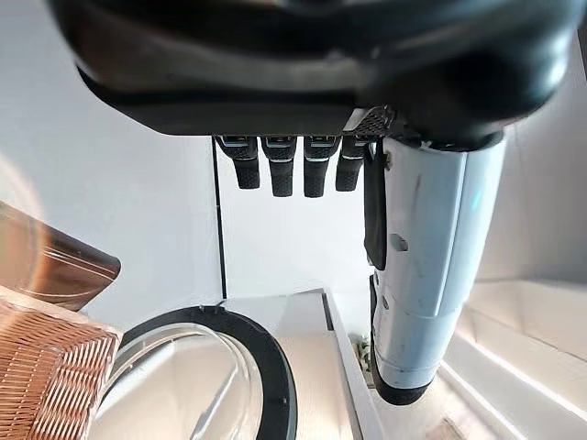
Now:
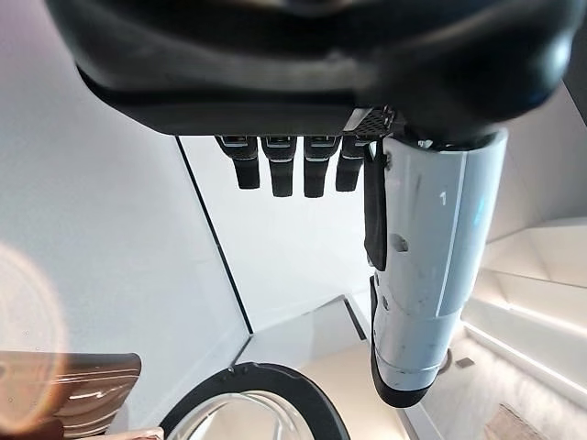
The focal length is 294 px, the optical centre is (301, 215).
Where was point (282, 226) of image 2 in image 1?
[284, 206]
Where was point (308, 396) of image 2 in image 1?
[268, 350]
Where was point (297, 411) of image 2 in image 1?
[255, 364]
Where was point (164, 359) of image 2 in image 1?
[139, 292]
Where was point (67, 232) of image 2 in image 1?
[86, 142]
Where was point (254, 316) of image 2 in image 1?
[232, 285]
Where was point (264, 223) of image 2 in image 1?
[269, 198]
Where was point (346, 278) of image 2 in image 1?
[330, 273]
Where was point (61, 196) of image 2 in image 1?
[90, 108]
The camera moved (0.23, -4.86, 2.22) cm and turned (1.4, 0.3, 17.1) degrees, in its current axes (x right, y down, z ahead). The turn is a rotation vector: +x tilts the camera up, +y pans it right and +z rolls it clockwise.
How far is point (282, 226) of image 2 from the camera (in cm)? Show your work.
In image 1: (284, 206)
Lens distortion: small
Corrected for the turn = (284, 206) rotated by (-1.4, -0.3, -17.1) degrees = (282, 219)
Shift in y = 219 - 226 = -7 px, too small to triangulate
Estimated depth ≈ 188.2 cm
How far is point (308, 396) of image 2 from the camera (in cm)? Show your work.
In image 1: (268, 350)
Lens distortion: small
Corrected for the turn = (268, 350) rotated by (-1.4, -0.3, -17.1) degrees = (309, 363)
Shift in y = 363 - 396 = -33 px
Pixels from centre = 363 - 215 = 148 px
Depth = (focal length × move down - pixels from centre × move ahead) / shift = (294 × (-4.86) - 148 × 2.22) / (-33) = (-1428.84 - 328.56) / (-33) = -1757.4 / (-33) = 53.3 cm
